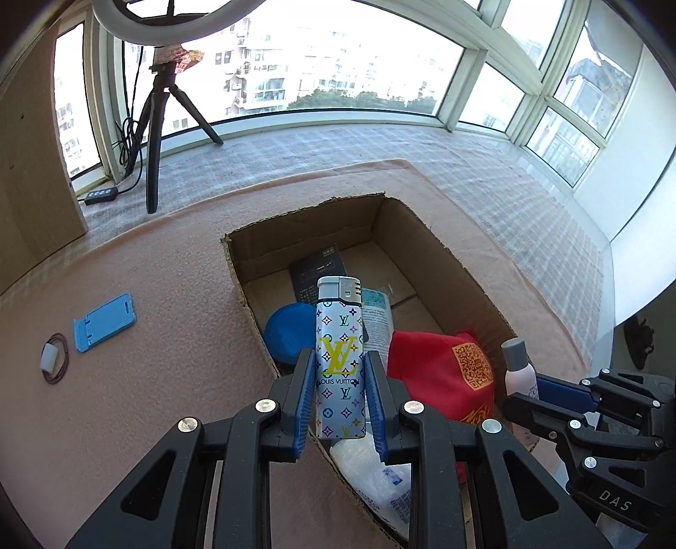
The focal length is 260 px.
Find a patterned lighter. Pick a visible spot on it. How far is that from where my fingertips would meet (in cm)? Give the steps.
Where the fingertips would meet: at (338, 355), depth ~ 13.1 cm
Patterned lighter: at (341, 414), depth ~ 10.6 cm
Ahead = object depth - fingertip depth = 10.6 - 13.1 = -2.5 cm
Right of the fingertips ~ 0.1 cm
Down from the fingertips ~ 2.1 cm
Straight-line distance = sqrt(ahead**2 + right**2 + down**2) = sqrt((-2.5)**2 + 0.1**2 + 2.1**2) = 3.3 cm
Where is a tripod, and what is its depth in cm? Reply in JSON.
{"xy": [153, 107], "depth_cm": 19.8}
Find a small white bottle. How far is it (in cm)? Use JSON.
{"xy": [519, 378], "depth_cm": 11.5}
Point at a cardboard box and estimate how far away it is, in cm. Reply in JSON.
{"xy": [388, 248], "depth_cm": 27.0}
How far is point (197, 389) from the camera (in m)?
0.168
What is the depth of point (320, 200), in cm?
31.8
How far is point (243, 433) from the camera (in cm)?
6.5
